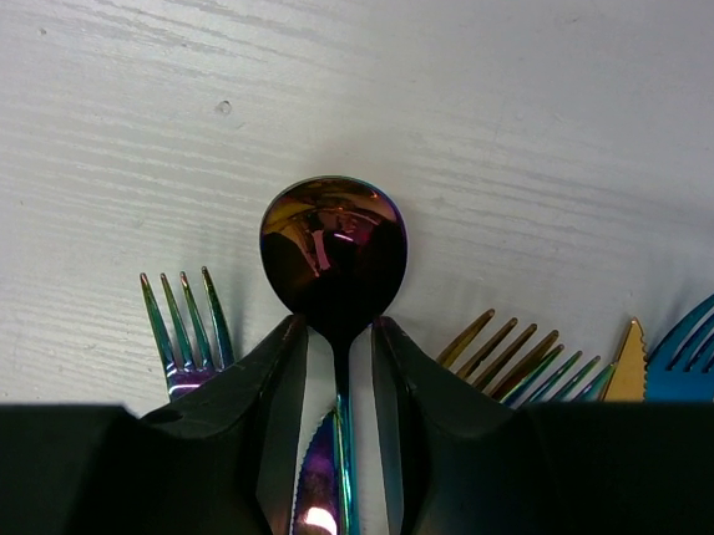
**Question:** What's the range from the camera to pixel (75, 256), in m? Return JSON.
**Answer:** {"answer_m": 0.14}

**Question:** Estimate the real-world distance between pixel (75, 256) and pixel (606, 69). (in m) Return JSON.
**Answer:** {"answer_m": 0.16}

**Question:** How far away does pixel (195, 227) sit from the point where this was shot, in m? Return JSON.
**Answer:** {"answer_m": 0.14}

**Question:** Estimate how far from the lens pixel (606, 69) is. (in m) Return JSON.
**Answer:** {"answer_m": 0.13}

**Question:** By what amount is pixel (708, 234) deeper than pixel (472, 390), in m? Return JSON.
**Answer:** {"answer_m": 0.05}

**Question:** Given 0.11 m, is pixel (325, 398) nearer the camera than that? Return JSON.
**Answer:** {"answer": false}

